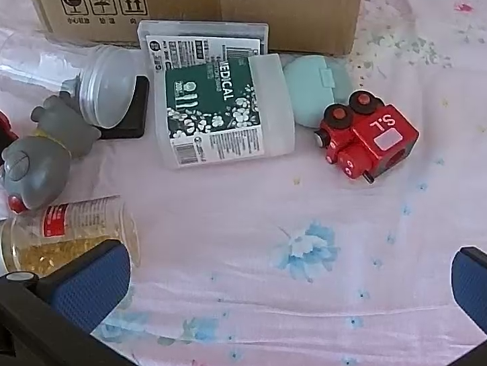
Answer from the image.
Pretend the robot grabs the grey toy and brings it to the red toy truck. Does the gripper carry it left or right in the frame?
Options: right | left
right
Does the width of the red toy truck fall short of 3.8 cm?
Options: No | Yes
No
